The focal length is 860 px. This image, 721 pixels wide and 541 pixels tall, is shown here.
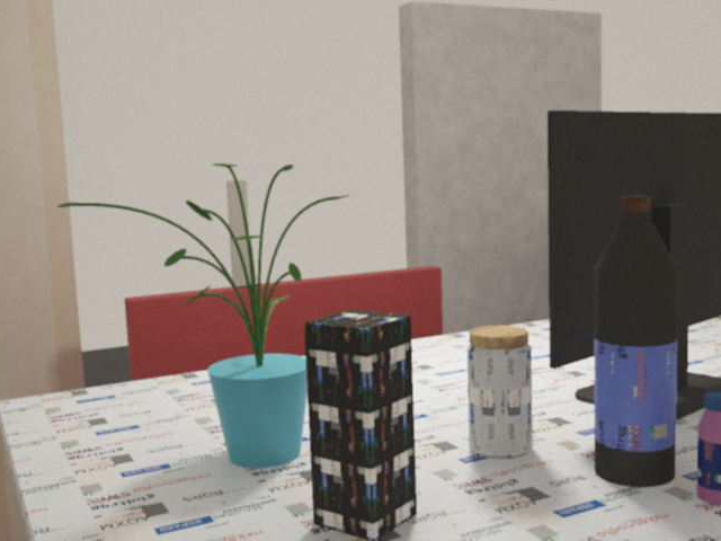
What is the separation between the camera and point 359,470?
0.815 m

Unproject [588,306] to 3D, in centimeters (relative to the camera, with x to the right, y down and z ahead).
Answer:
(29.9, 4.6, 111.2)

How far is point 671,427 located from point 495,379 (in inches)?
7.98

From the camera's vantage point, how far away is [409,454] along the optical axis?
2.810 ft

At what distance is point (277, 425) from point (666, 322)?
45.6 centimetres

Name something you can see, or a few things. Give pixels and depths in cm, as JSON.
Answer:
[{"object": "box", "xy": [361, 422], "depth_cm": 80.6}, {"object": "jar", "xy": [499, 391], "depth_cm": 100.2}, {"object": "bottle", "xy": [719, 451], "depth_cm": 85.3}, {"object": "monitor", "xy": [683, 211], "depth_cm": 120.1}]

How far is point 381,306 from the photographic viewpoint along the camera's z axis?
2411 mm

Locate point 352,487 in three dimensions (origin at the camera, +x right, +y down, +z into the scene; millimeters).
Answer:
(-8, 208, 824)

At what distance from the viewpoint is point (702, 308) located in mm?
1314

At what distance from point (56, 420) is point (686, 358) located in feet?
3.016

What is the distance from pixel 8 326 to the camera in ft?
7.671

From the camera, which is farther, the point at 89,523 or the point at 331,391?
the point at 89,523

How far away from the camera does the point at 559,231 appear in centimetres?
105.9

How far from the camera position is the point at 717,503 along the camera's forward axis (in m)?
0.861

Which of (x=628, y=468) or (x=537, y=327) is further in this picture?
(x=537, y=327)

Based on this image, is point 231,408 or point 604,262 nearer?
point 604,262

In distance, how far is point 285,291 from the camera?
2281 millimetres

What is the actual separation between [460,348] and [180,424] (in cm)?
58.7
